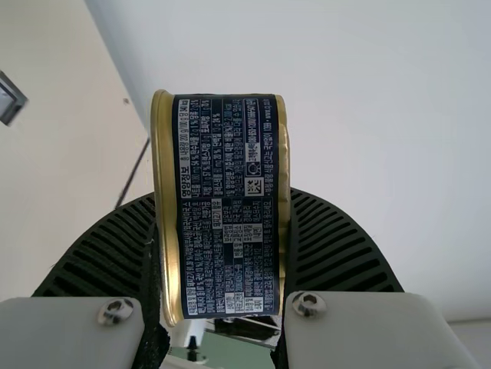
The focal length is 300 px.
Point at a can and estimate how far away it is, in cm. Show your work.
Position in the image: (220, 153)
Edge pixels: (217, 95), (231, 315)
Apparent span = sqrt((231 - 217)**2 + (315 - 95)**2) = 220 px
True span ~ 8.0 cm
Depth = focal length * true span / apparent span = 300 * 8.0 / 220 = 10.9 cm
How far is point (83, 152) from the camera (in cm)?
58.3
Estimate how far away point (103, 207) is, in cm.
68.7
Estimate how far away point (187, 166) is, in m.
0.101
